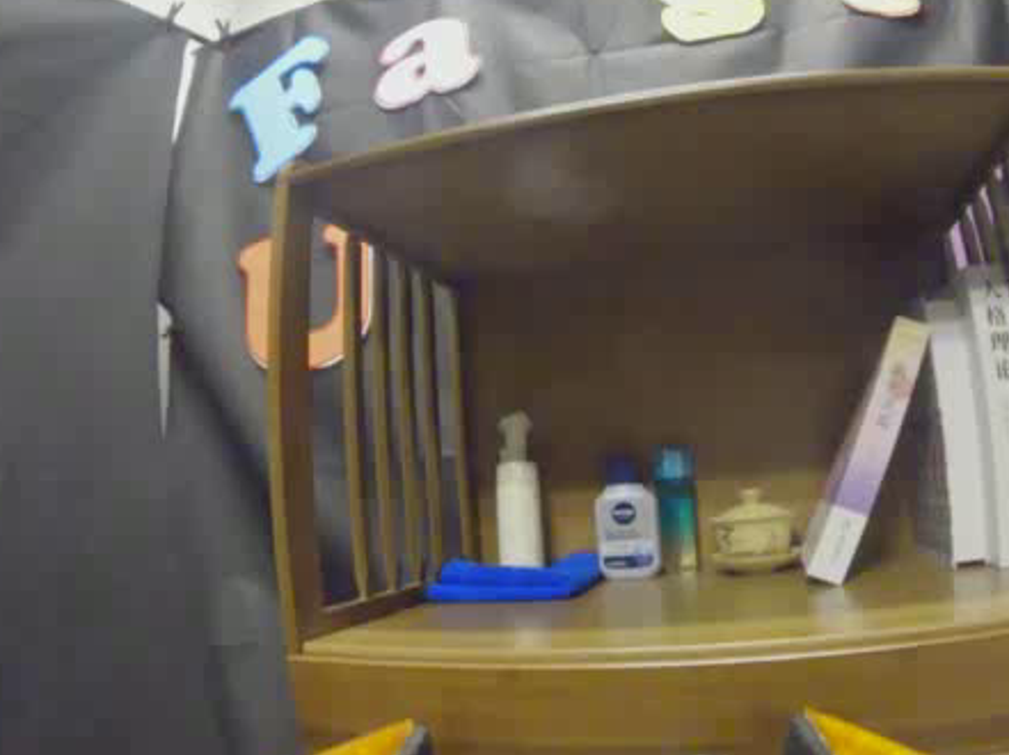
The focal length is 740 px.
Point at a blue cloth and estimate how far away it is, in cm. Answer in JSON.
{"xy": [470, 582], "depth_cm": 63.5}
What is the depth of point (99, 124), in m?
1.022
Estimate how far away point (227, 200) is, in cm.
121.1
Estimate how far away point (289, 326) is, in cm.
49.8
